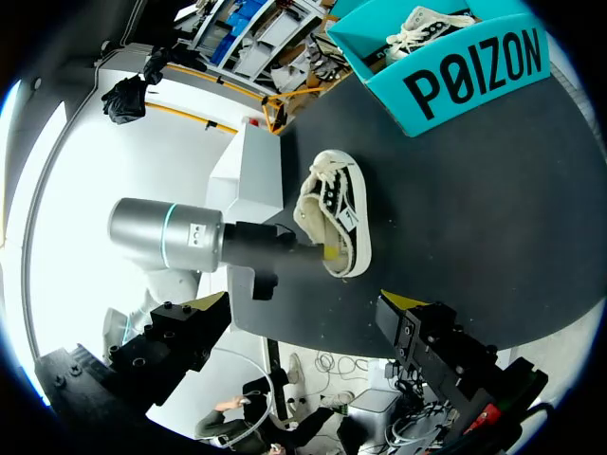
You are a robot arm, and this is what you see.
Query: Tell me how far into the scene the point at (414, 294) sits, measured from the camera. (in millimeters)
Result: approximately 263 mm
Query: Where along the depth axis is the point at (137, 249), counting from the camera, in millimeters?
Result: approximately 207 mm
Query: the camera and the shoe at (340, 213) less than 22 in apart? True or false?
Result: true
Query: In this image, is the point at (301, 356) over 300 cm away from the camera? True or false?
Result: false
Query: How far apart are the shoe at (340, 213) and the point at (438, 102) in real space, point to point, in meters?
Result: approximately 0.247 m
